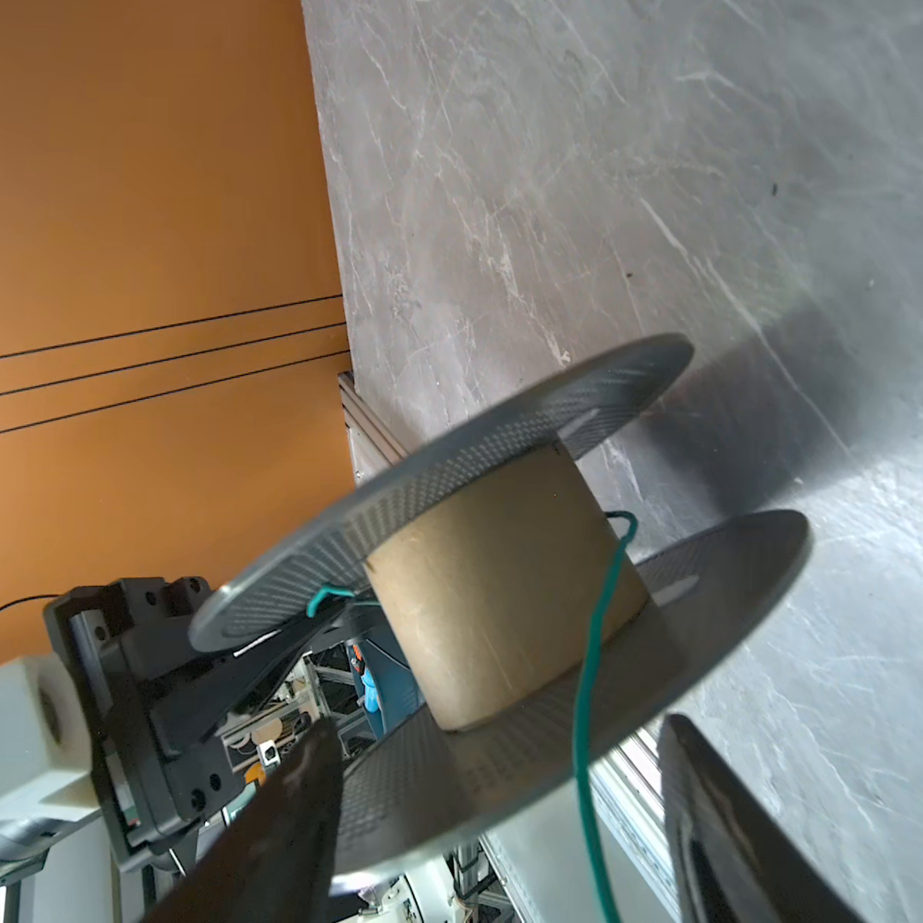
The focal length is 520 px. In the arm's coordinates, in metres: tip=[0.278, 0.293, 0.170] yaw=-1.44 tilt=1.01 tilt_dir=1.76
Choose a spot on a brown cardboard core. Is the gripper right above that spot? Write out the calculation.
Brown cardboard core: at (488, 578)
Going straight down, the gripper lands at: (899, 473)
Error right in the image ≈ -0.052 m
Error up in the image ≈ -0.020 m
Image right, in the arm's axes = (cos(yaw), sin(yaw)) = (cos(-1.44), sin(-1.44)) = (0.130, -0.991)
Image up, in the arm's axes = (-sin(yaw), cos(yaw)) = (0.991, 0.130)
Move = error right * image right + error up * image up = -0.052 * (0.130, -0.991) + (-0.020) * (0.991, 0.130) = (-0.027, 0.049) m
New position = tip + move = (0.278, 0.293) + (-0.027, 0.049) = (0.251, 0.342) m
Distance to move = sqrt((-0.027)^2 + 0.049^2) = 0.056 m
Lined up (within 0.02 m)? 0.056 >= 0.02, so no
